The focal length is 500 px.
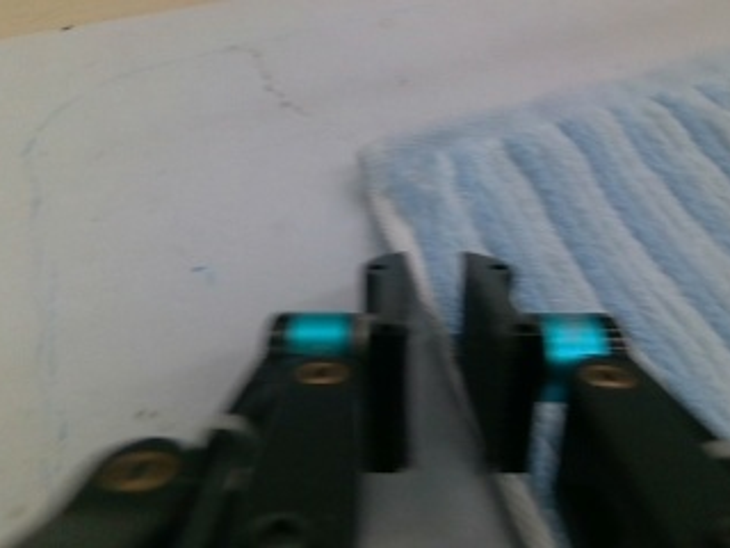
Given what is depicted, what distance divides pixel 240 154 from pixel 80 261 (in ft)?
0.165

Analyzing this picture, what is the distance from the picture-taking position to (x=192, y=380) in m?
0.107

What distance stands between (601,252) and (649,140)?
4.9 centimetres

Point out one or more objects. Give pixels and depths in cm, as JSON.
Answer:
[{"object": "towel", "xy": [680, 218], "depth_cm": 13.0}, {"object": "mat", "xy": [566, 213], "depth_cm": 13.1}]

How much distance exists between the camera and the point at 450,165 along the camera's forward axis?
0.140 m

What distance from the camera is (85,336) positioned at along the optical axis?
0.112 m

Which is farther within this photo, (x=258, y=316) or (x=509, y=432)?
(x=258, y=316)

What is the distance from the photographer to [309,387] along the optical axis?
64 millimetres

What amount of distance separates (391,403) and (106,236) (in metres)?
0.091

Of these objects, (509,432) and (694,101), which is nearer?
(509,432)

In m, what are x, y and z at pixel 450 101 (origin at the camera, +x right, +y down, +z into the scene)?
(0.027, -0.054, 0.155)

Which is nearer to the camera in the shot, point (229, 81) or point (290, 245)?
point (290, 245)

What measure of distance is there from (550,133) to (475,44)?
0.049 m

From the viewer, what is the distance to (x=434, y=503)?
3.69 inches

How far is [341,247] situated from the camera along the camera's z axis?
0.125 meters

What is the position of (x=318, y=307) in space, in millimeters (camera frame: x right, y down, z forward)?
(-11, 8, 116)

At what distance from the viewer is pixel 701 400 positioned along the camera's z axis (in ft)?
0.330

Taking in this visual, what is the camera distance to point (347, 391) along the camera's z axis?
0.208ft
